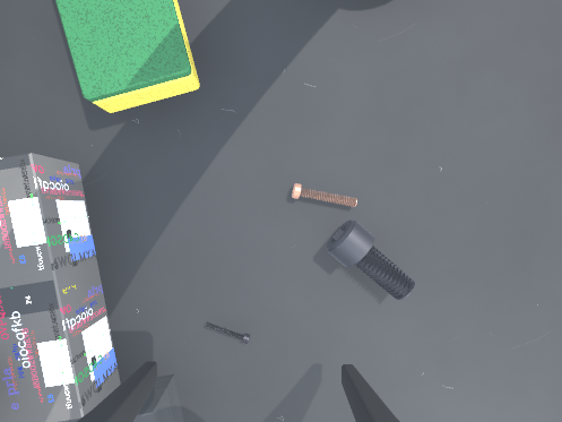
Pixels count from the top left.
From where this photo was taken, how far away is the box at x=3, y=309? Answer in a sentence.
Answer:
From the viewpoint of this photo, the box at x=3, y=309 is 136 mm away.
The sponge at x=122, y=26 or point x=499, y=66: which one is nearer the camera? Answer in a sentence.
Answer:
Comparing how far the sponge at x=122, y=26 and point x=499, y=66 are from the camera, the nearer is the sponge at x=122, y=26.
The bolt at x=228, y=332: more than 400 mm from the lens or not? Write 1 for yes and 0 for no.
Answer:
0
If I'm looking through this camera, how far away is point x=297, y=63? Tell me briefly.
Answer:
Looking through the camera, point x=297, y=63 is about 181 mm away.
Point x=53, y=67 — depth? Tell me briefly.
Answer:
The scene depth at point x=53, y=67 is 173 mm.
